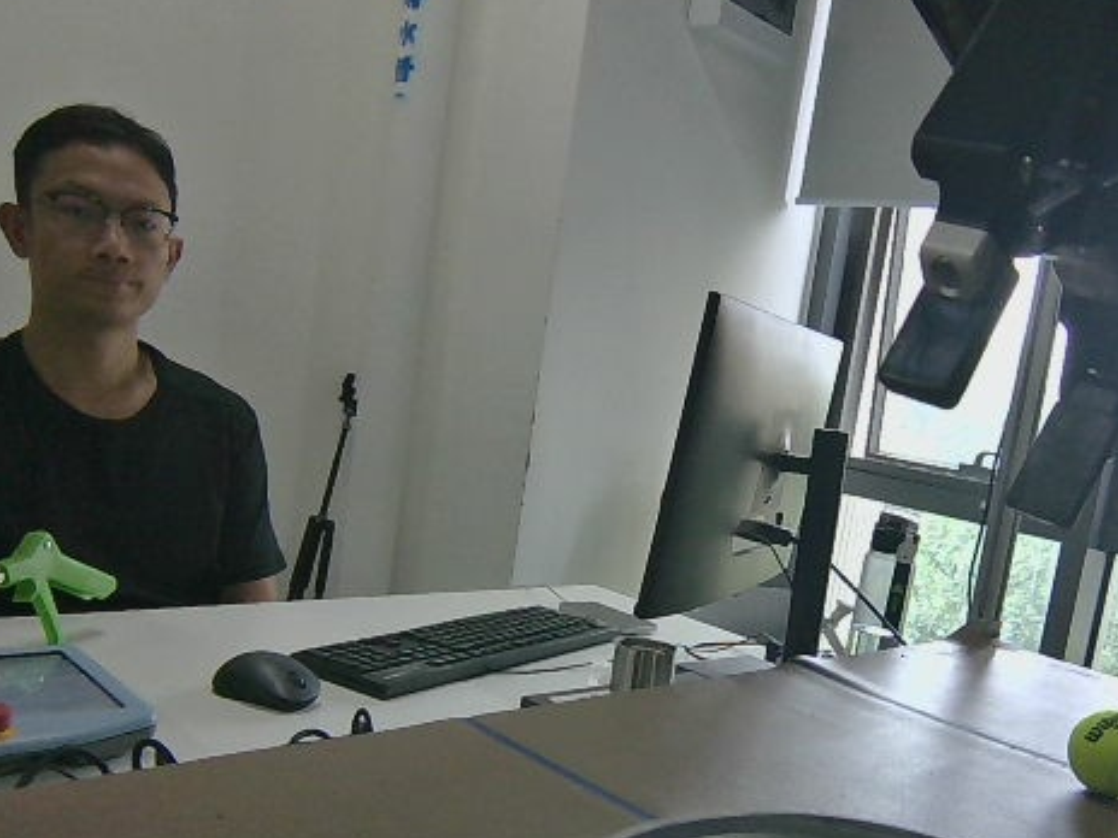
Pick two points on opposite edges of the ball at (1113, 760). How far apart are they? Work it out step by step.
Physical size ≈ 6.4 cm
Endpoints: (1113, 711), (1113, 795)
Size in pixels = 795 - 711 = 84 px
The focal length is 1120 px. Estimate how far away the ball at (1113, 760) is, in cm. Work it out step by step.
Distance from the camera = focal length · physical size / size in pixels = 1120 · 6.4 / 84 = 85.3 cm
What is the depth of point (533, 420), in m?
2.45
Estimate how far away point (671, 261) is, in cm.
268.2
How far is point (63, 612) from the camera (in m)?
1.26
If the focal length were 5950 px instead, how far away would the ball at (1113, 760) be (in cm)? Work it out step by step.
Distance from the camera = focal length · physical size / size in pixels = 5950 · 6.4 / 84 = 453.3 cm
